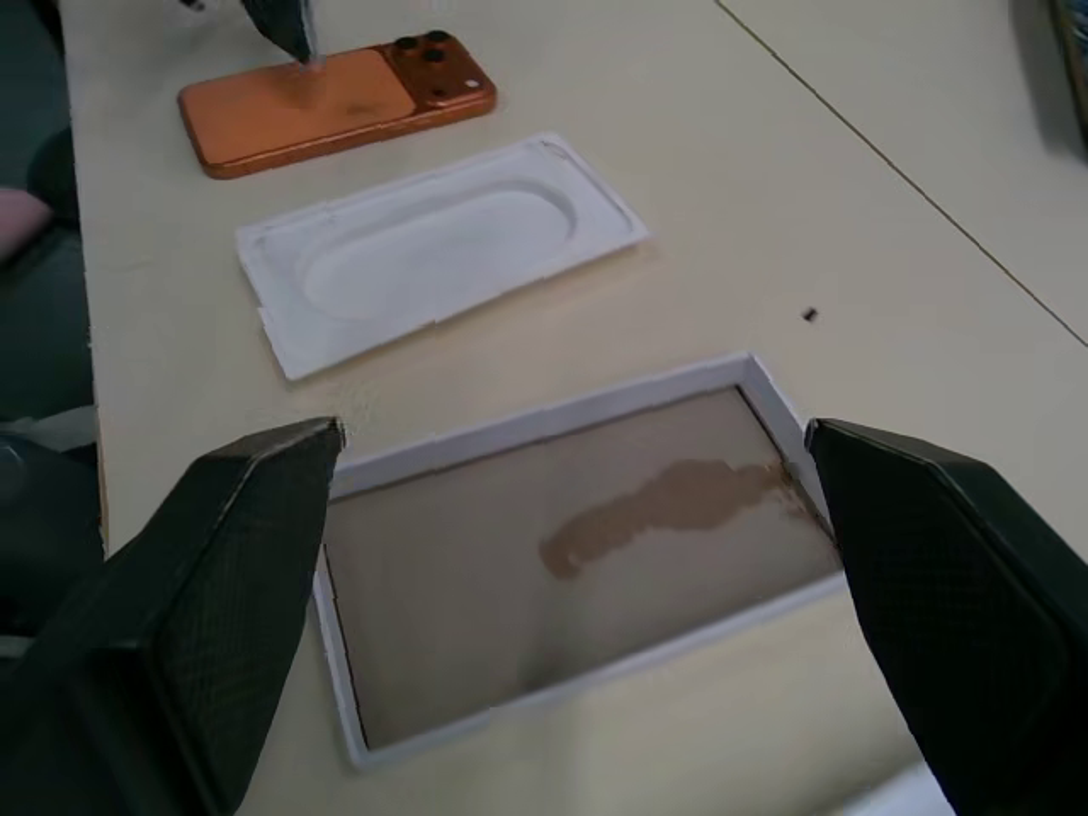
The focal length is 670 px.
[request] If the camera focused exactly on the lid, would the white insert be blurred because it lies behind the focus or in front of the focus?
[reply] Behind the focus.
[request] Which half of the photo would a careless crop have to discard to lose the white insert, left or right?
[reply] Left.
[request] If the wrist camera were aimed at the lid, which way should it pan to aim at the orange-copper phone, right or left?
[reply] Left.
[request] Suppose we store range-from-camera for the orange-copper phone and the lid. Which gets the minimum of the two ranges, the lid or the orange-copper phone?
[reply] The lid.
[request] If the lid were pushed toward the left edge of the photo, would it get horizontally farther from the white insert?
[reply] No.
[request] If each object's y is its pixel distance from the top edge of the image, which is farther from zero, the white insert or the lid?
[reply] The lid.
